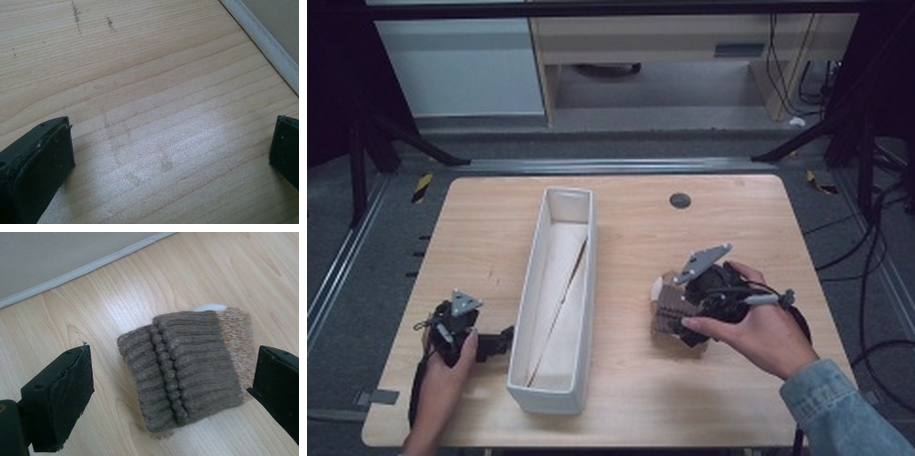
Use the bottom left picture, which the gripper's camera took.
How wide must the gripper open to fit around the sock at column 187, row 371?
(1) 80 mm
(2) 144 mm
(1)
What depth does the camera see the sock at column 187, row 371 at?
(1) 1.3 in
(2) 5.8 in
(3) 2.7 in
(2)
